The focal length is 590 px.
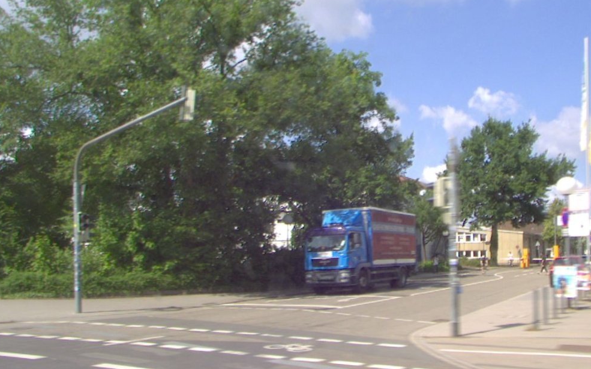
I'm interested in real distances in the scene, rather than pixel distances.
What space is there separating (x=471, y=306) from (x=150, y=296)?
13.0m

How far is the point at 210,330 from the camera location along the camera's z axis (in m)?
13.1

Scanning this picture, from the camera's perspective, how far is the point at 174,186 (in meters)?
33.3

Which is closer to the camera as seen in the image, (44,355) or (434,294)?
(44,355)

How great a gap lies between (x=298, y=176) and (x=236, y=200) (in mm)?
5210

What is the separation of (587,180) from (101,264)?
843 inches

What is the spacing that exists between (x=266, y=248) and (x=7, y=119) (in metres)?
12.7

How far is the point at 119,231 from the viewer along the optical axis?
26.5 metres

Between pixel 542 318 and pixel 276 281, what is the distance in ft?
58.1

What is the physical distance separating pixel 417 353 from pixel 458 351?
2.33 ft

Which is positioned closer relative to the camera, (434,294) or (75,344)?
(75,344)

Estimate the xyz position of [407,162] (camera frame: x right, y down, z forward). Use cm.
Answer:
(1013, -188, 5323)

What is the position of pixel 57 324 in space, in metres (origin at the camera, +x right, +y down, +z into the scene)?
(-5.78, 3.31, 14.56)

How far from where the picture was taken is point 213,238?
27.7m

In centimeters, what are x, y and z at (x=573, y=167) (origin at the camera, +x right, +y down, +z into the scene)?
(3596, -221, 7451)

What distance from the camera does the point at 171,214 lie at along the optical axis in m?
28.1

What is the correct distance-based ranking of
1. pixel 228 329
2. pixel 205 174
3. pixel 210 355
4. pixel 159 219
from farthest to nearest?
1. pixel 205 174
2. pixel 159 219
3. pixel 228 329
4. pixel 210 355

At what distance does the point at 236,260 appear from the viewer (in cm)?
2830

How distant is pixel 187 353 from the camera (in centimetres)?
973

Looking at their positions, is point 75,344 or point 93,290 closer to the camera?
point 75,344

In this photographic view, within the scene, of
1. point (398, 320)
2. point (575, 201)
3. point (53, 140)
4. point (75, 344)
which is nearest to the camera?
point (75, 344)

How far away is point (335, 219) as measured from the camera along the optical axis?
2720 centimetres

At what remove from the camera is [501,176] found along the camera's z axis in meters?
68.5
